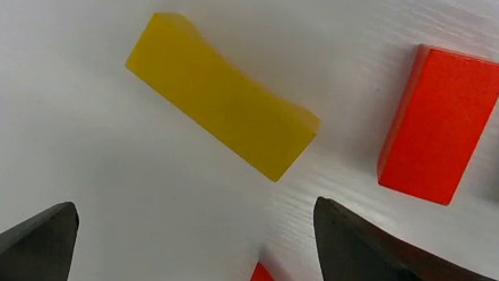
Measuring each object's horizontal distance from the right edge of the image, which is closer, the red block near (453,90) or the yellow bar near (267,129)?

The red block

If the arm on the image's left takes whichever of the two is further left, which does it take, the red block near (453,90) or the yellow bar near (267,129)?

The yellow bar

